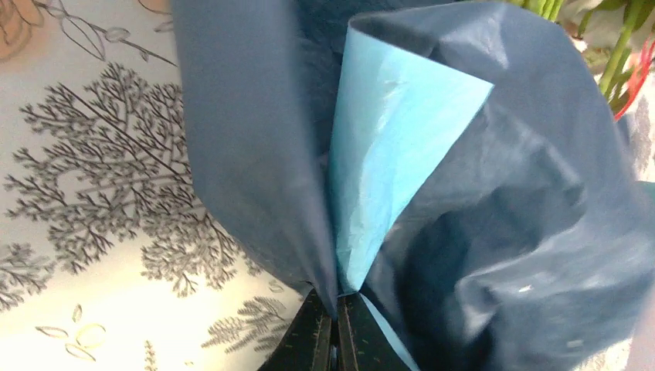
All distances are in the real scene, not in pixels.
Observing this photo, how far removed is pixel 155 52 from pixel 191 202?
4.7 cm

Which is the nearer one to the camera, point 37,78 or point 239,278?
point 37,78

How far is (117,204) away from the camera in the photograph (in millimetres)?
97

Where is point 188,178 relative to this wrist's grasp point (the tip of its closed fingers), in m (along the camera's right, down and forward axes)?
(-0.047, -0.036, 0.013)

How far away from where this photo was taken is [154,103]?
0.099 m

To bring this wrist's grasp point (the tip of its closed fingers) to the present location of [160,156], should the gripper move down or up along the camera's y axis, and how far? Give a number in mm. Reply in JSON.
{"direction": "up", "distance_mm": 43}

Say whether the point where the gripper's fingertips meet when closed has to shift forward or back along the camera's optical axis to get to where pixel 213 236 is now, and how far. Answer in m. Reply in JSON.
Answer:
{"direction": "forward", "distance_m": 0.021}

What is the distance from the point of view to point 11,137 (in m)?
0.082

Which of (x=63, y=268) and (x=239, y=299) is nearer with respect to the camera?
(x=63, y=268)

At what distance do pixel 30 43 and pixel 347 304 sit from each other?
0.100 metres

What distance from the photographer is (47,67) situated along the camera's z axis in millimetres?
84

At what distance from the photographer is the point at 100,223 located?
3.75 inches

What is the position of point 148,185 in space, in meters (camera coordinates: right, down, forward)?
(-0.055, 0.000, 0.101)

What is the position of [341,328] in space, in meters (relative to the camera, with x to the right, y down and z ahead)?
(0.003, 0.033, 0.076)

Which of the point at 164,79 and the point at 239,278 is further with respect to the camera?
the point at 239,278

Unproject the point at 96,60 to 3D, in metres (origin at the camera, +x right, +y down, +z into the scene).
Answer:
(-0.063, -0.034, 0.090)

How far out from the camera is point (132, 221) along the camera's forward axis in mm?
100

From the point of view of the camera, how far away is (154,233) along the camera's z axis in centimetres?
10.4

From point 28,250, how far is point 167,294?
3.9 centimetres

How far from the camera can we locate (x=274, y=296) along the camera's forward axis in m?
0.134

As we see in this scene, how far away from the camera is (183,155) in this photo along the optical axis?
10.6cm

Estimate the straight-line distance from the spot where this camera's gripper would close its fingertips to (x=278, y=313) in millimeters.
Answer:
50

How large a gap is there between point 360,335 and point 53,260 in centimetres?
8.5

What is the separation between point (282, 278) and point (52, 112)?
89 mm
